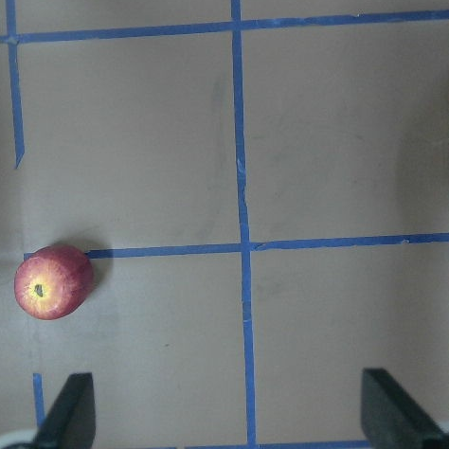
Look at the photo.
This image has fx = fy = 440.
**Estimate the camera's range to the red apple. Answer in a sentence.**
The depth of the red apple is 433 mm.

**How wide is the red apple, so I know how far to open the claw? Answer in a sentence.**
The red apple measures 81 mm across.

